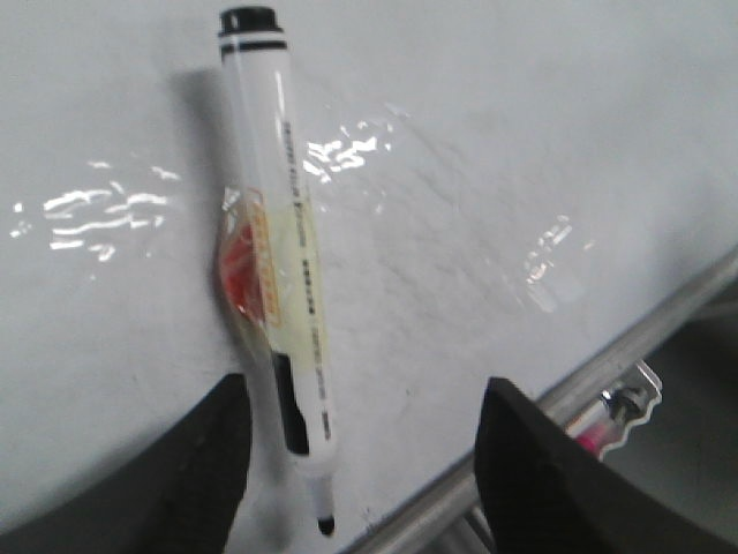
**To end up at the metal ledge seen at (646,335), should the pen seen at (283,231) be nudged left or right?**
Right

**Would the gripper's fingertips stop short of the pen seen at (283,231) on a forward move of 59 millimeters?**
No

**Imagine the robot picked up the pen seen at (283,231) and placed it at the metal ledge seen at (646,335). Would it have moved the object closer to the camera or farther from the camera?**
Farther

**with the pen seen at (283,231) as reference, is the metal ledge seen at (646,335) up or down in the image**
Down

